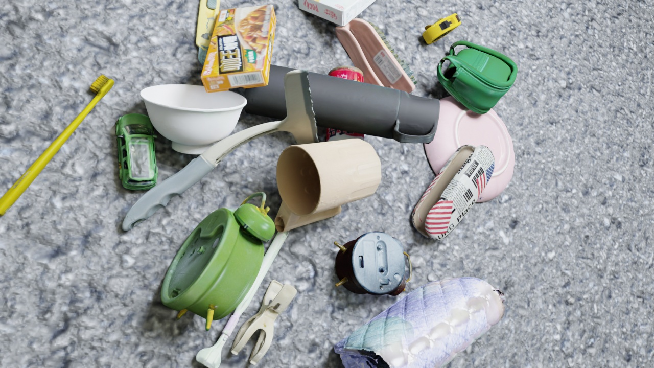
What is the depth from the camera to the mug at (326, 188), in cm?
58.4
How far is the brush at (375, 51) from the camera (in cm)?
71.5
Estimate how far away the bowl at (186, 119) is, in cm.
55.0
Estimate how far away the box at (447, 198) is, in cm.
69.8
